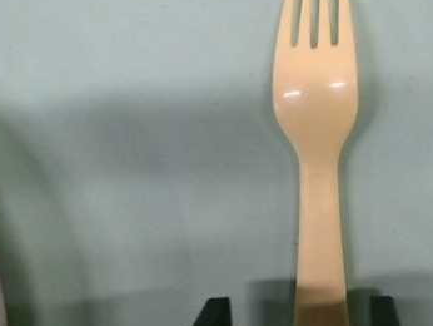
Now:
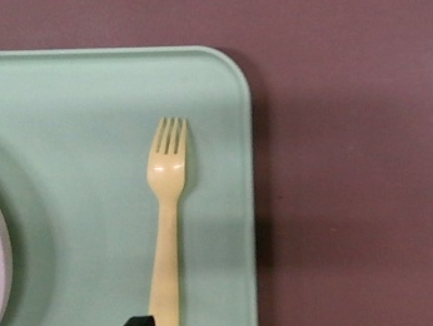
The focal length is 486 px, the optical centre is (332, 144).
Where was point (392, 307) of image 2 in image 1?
out of view
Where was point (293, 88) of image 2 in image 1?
out of view
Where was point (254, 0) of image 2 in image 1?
out of view
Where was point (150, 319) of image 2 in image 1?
on the gripper
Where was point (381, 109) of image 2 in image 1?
out of view
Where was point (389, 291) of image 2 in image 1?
out of view
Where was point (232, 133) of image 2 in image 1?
out of view
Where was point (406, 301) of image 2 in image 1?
out of view
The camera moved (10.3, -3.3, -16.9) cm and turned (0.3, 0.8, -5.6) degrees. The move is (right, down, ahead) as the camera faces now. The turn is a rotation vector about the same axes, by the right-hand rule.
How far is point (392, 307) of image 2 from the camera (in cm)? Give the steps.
Match in image 1: out of view, so can't triangulate
Estimated depth: about 31.7 cm
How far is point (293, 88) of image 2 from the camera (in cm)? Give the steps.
Match in image 1: out of view, so can't triangulate
Estimated depth: about 30.7 cm
